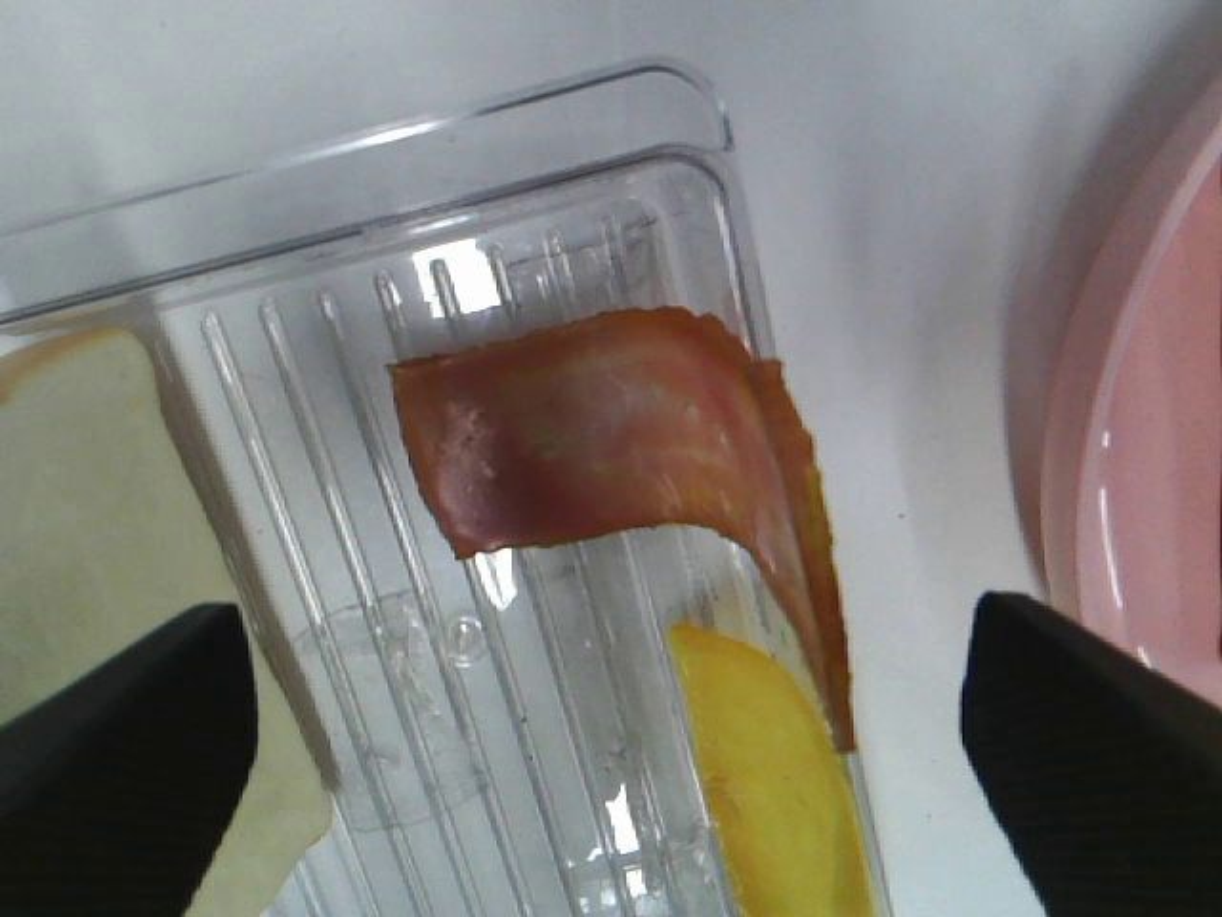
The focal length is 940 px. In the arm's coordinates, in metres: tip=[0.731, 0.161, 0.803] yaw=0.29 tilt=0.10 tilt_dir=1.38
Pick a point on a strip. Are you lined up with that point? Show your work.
Strip: at (634, 419)
Where the gripper would land: (586, 498)
Error right in the image ≈ 0.008 m
Error up in the image ≈ 0.016 m
Image right, in the arm's axes = (cos(yaw), sin(yaw)) = (cos(0.29), sin(0.29)) = (0.958, 0.286)
Image up, in the arm's axes = (-sin(yaw), cos(yaw)) = (-0.286, 0.958)
Move = error right × image right + error up × image up = 0.008 × (0.958, 0.286) + 0.016 × (-0.286, 0.958) = (0.003, 0.018) m
New position = tip + move = (0.731, 0.161) + (0.003, 0.018) = (0.734, 0.179) m
Length of the move = √(0.003² + 0.018²) = 0.018 m
Lined up (within 0.02 m)? 0.018 < 0.02, so yes
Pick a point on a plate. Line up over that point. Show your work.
Plate: at (1135, 409)
Where the gripper would land: (586, 498)
Error right in the image ≈ 0.106 m
Error up in the image ≈ 0.017 m
Image right, in the arm's axes = (cos(yaw), sin(yaw)) = (cos(0.29), sin(0.29)) = (0.958, 0.286)
Image up, in the arm's axes = (-sin(yaw), cos(yaw)) = (-0.286, 0.958)
Move = error right × image right + error up × image up = 0.106 × (0.958, 0.286) + 0.017 × (-0.286, 0.958) = (0.097, 0.047) m
New position = tip + move = (0.731, 0.161) + (0.097, 0.047) = (0.828, 0.208) m
Length of the move = √(0.097² + 0.047²) = 0.108 m
Lined up to begin with (within 0.02 m)? 0.108 ≥ 0.02, so no
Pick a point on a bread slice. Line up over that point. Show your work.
Bread slice: at (107, 535)
Where the gripper would land: (586, 498)
Error right in the image ≈ -0.077 m
Error up in the image ≈ 0.002 m
Image right, in the arm's axes = (cos(yaw), sin(yaw)) = (cos(0.29), sin(0.29)) = (0.958, 0.286)
Image up, in the arm's axes = (-sin(yaw), cos(yaw)) = (-0.286, 0.958)
Move = error right × image right + error up × image up = -0.077 × (0.958, 0.286) + 0.002 × (-0.286, 0.958) = (-0.074, -0.020) m
New position = tip + move = (0.731, 0.161) + (-0.074, -0.020) = (0.657, 0.141) m
Length of the move = √((-0.074)² + (-0.020)²) = 0.077 m
Lined up to begin with (within 0.02 m)? 0.077 ≥ 0.02, so no
